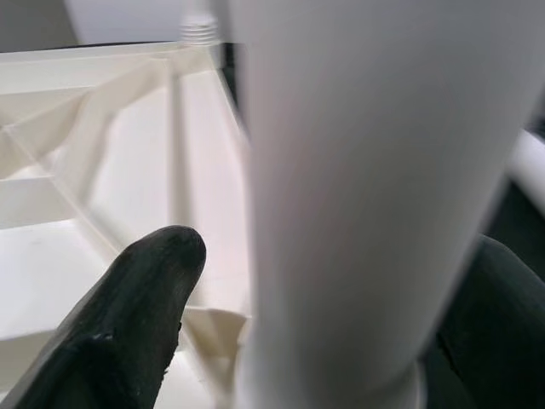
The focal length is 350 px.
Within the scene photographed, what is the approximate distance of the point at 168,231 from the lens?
0.089m

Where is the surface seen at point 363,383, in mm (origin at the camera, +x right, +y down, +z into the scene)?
(18, 37, 69)

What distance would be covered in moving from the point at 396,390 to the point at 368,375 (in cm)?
1.0

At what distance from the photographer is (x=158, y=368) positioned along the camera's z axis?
0.067 m

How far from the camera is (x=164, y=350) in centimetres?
6.9

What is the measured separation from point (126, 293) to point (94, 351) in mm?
11

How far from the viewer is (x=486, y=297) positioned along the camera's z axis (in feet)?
0.218

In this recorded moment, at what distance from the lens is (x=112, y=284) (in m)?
0.066

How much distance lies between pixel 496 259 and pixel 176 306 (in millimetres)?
67

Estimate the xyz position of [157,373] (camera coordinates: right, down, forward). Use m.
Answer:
(-0.023, 0.034, 0.066)

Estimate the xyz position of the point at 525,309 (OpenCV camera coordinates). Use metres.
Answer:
(0.048, 0.021, 0.066)

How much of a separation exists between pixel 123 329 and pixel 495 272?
0.226ft

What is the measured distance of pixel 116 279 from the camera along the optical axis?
6.7 cm

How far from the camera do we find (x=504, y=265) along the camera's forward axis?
72 millimetres

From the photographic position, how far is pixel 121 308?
62 millimetres

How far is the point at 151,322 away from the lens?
0.066 m
